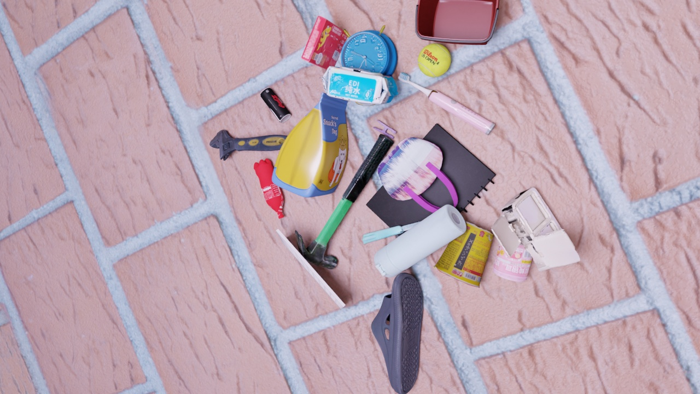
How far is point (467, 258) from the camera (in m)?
0.96
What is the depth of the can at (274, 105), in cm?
113.9
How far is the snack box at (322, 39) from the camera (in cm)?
103.4
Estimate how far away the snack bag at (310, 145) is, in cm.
104.7
